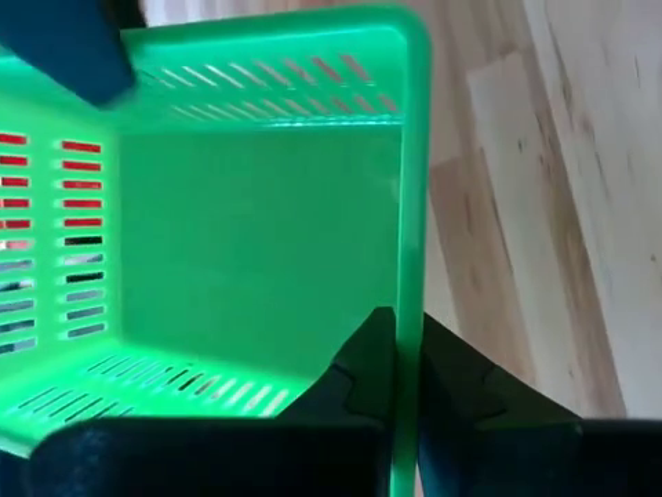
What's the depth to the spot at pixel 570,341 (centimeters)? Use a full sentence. The camera is separated from the spot at pixel 570,341 by 25.0 centimeters.
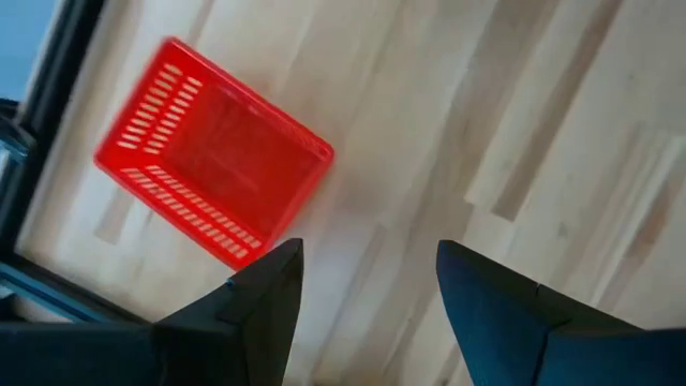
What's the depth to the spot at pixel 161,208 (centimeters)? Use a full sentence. The camera is separated from the spot at pixel 161,208 by 25.6 centimeters.
